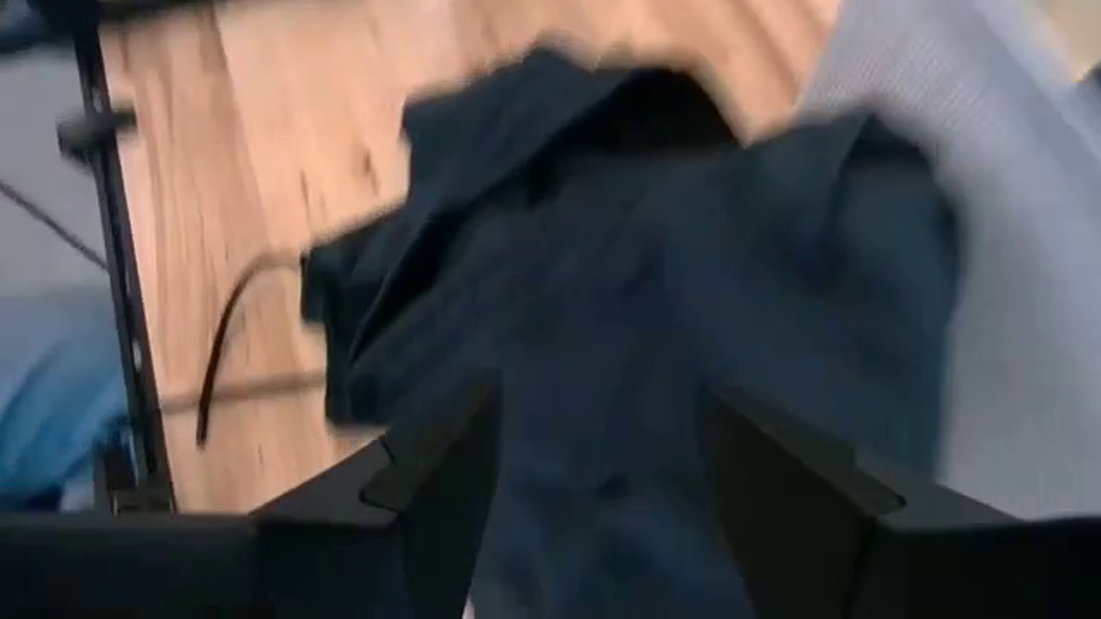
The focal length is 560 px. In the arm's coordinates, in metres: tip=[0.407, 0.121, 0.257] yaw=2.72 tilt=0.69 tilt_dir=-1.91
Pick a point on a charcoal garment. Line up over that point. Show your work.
Charcoal garment: pixel (637, 310)
Spot straight below the gripper: (599, 449)
Offset right in the picture ≈ 0.015 m
Offset up in the picture ≈ 0.049 m
Picture right, in the arm's axes = (cos(yaw), sin(yaw)) = (cos(2.72), sin(2.72)) = (-0.912, 0.409)
Picture up, in the arm's axes = (-sin(yaw), cos(yaw)) = (-0.409, -0.912)
Move = offset right × picture right + offset up × picture up = 0.015 × (-0.912, 0.409) + 0.049 × (-0.409, -0.912) = (-0.034, -0.039) m
Target = tip + move = (0.407, 0.121) + (-0.034, -0.039) = (0.373, 0.082) m
Length of the move = √((-0.034)² + (-0.039)²) = 0.052 m
Lined up already (within 0.02 m)? 0.052 ≥ 0.02, so no
